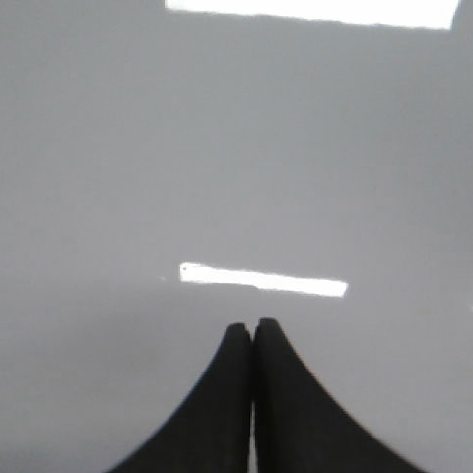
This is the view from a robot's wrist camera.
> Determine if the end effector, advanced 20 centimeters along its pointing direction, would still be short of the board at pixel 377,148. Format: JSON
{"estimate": false}
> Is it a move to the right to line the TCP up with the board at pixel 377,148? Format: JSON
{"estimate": true}
